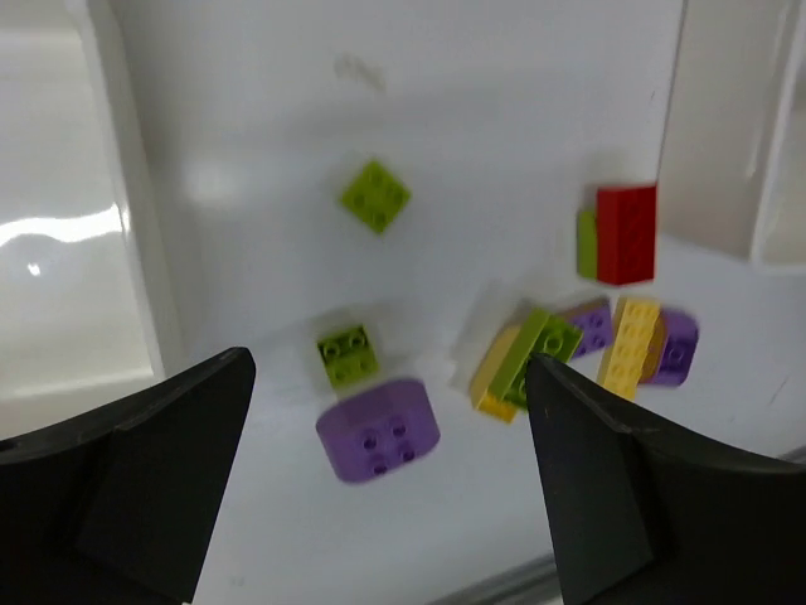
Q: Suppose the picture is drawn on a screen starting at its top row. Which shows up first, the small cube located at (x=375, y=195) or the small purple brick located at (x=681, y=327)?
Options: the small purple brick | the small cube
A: the small cube
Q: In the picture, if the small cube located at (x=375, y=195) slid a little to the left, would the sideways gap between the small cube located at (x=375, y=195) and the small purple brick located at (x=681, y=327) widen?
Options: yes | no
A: yes
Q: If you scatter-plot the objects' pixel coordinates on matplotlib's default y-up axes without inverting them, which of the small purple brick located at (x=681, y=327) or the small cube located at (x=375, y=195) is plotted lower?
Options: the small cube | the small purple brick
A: the small cube
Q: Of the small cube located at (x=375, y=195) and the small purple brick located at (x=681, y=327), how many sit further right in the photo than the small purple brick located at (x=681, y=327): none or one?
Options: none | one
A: none
